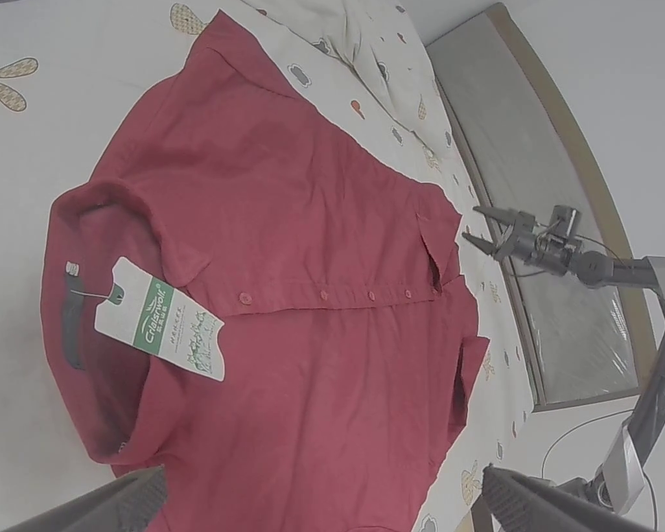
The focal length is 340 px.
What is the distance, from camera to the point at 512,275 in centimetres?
103.9

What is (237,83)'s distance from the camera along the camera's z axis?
273mm

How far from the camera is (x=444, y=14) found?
1141 mm

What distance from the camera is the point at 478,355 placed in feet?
1.920

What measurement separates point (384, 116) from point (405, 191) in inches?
8.39

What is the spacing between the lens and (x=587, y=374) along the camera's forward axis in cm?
88.0

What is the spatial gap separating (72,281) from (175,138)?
13.7cm

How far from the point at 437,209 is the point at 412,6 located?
931 millimetres

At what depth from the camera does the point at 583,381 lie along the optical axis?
34.85 inches

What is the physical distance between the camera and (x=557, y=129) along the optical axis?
0.997m

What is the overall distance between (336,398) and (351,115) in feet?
1.557

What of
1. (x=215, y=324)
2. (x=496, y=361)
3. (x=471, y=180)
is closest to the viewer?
(x=215, y=324)

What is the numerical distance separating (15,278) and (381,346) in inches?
13.84

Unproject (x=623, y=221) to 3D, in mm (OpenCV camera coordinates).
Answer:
(972, -177, 923)

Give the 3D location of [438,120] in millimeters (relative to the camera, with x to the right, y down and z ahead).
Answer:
(258, -358, 785)

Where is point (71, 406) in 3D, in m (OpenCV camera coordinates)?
(-0.126, 0.065, 0.127)

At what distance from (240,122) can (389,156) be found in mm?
398

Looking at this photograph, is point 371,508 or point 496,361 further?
point 496,361

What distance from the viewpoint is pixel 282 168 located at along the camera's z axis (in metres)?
0.334

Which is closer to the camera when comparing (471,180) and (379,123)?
(379,123)

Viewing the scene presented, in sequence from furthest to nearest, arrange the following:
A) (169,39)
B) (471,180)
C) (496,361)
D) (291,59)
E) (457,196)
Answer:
(471,180), (457,196), (496,361), (291,59), (169,39)

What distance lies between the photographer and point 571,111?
3.346 feet

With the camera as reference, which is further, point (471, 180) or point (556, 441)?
point (471, 180)
